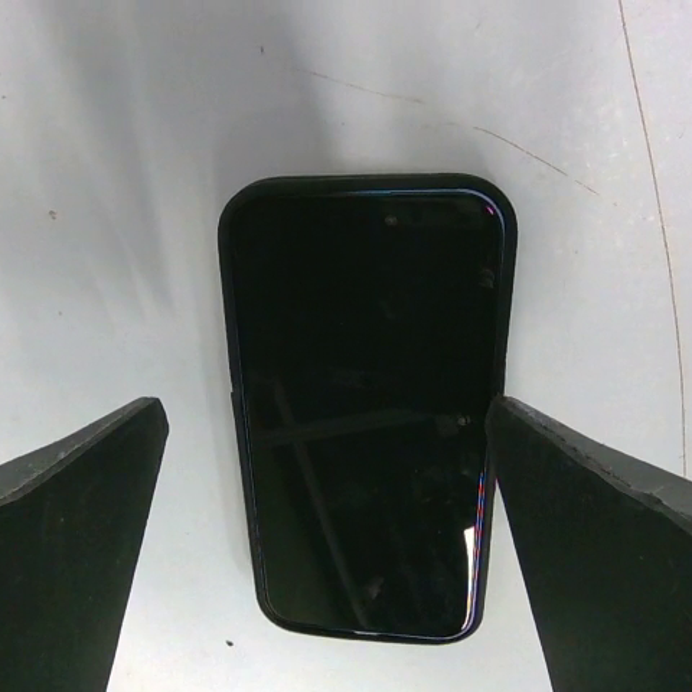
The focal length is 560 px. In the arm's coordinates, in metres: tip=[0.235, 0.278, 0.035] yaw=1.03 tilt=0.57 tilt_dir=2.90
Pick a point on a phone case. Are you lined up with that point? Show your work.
Phone case: pixel (427, 180)
Spot straight below the gripper: (329, 387)
Gap right in the picture ≈ 0.024 m
Gap up in the picture ≈ 0.057 m
Picture right, in the arm's axes = (cos(yaw), sin(yaw)) = (cos(1.03), sin(1.03)) = (0.515, 0.857)
Picture up, in the arm's axes = (-sin(yaw), cos(yaw)) = (-0.857, 0.515)
Move = gap right × picture right + gap up × picture up = 0.024 × (0.515, 0.857) + 0.057 × (-0.857, 0.515) = (-0.036, 0.050) m
Target = tip + move = (0.235, 0.278) + (-0.036, 0.050) = (0.199, 0.328) m
Distance to move = √((-0.036)² + 0.050²) = 0.062 m
Lined up (within 0.02 m)? 0.062 ≥ 0.02, so no
